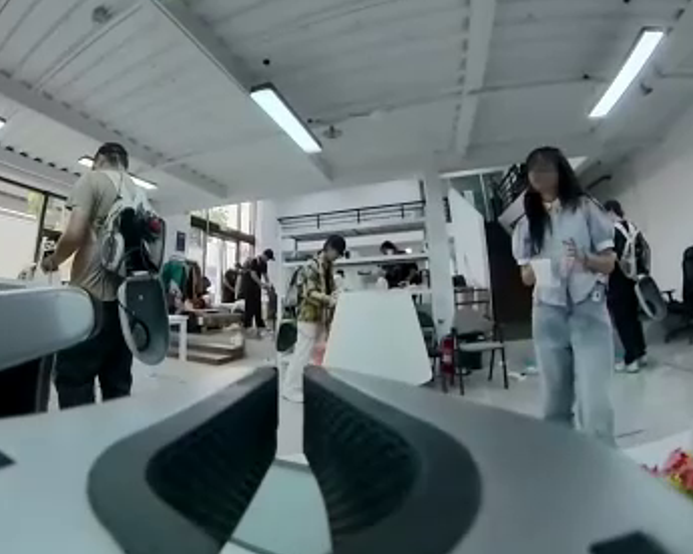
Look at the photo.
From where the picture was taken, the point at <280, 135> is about 3.36 m away.
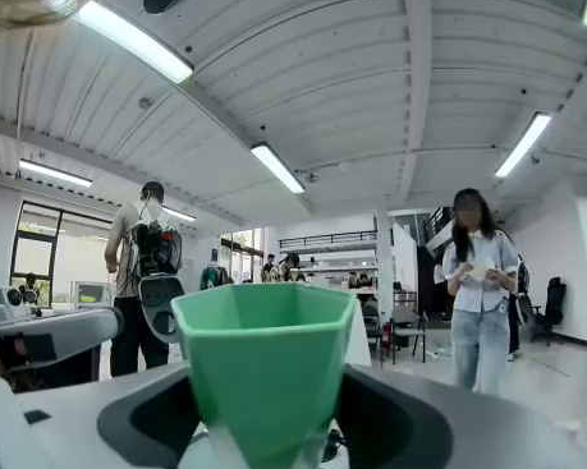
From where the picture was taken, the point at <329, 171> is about 3.36 m away.
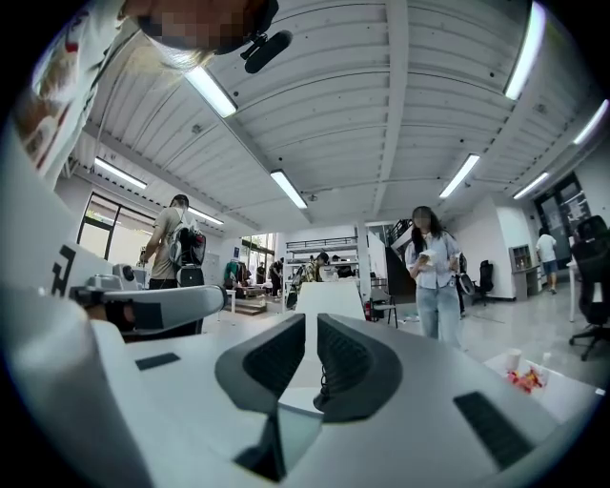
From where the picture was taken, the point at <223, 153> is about 2.01 m away.
